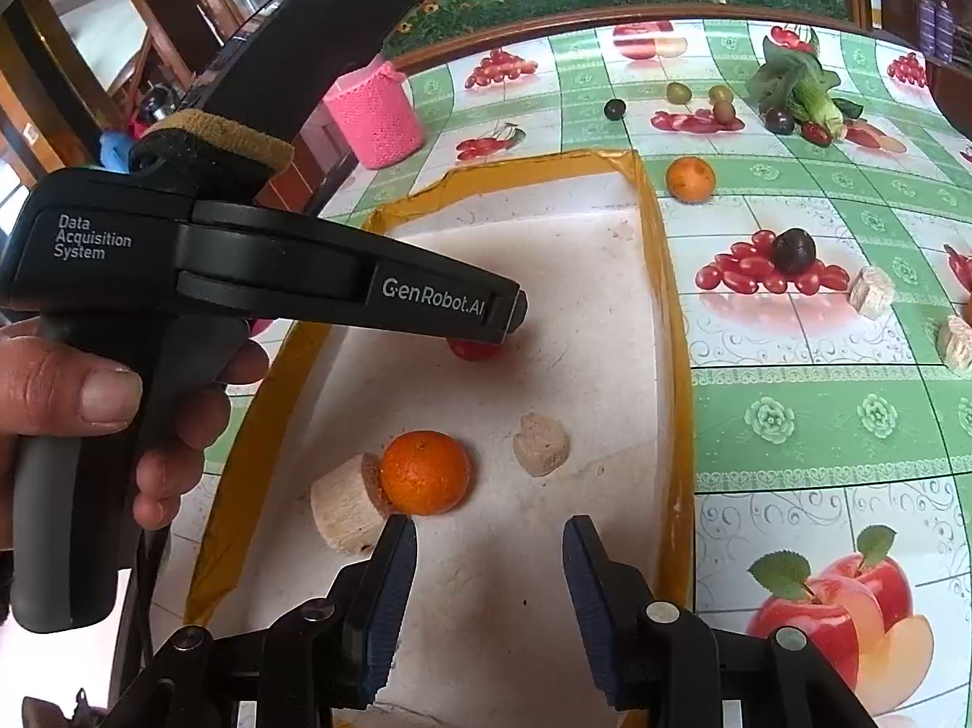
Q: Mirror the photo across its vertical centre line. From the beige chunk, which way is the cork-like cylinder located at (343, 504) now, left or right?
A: right
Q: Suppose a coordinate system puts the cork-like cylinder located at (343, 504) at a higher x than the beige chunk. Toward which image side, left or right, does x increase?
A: left
